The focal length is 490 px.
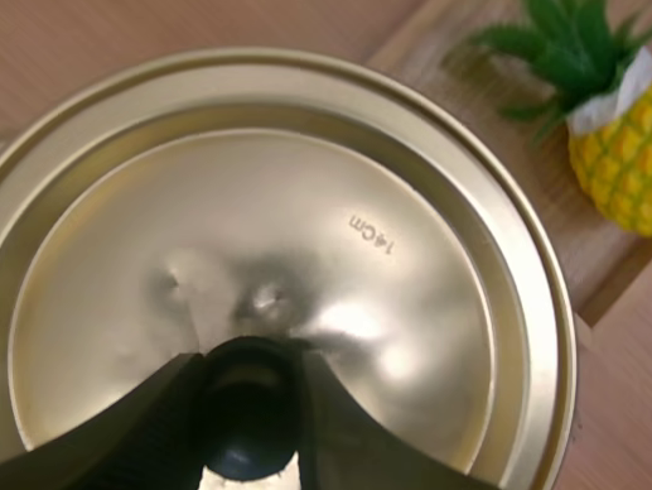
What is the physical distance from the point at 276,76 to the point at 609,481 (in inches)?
10.13

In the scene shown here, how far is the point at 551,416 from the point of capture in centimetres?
13.5

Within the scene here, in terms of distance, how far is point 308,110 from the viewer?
13.3 centimetres

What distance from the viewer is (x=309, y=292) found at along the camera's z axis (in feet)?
0.466

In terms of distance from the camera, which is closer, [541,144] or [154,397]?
[154,397]

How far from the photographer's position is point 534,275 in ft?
0.440

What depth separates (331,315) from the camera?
0.142m

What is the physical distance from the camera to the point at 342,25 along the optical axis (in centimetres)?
22.7

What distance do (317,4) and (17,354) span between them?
0.187 metres

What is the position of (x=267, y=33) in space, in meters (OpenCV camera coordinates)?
(-0.026, -0.094, 0.221)

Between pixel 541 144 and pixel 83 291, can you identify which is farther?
pixel 541 144

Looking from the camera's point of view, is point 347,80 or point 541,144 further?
point 541,144

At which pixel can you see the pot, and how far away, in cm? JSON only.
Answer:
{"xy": [414, 280], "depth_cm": 14.3}

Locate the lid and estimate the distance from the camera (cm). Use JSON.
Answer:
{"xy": [275, 243], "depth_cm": 14.1}

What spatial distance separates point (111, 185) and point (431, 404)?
0.365ft

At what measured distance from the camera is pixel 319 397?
0.094m

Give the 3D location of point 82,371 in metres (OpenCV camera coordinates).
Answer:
(-0.069, 0.036, 0.135)

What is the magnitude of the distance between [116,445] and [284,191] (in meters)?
0.083

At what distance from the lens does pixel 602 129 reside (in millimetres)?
195
